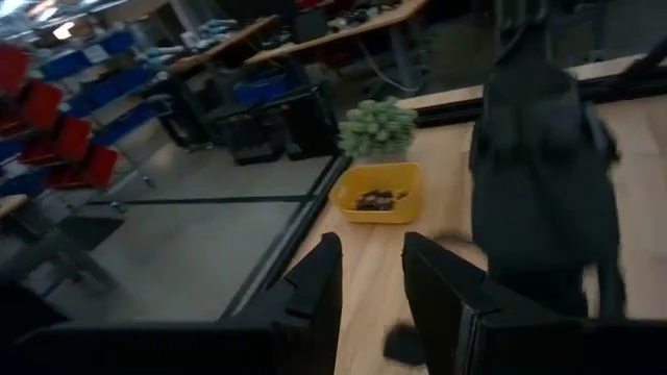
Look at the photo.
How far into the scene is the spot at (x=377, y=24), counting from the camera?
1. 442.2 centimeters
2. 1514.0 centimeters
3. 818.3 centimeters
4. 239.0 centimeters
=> 4. 239.0 centimeters
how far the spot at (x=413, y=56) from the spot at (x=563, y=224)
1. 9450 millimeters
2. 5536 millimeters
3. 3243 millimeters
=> 3. 3243 millimeters
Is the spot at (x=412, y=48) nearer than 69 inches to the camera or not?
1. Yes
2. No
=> 2. No
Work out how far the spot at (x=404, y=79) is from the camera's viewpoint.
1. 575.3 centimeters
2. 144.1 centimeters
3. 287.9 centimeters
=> 3. 287.9 centimeters
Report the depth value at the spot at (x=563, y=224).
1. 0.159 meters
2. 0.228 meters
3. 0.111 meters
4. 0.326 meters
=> 1. 0.159 meters
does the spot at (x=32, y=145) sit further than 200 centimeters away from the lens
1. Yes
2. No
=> 1. Yes
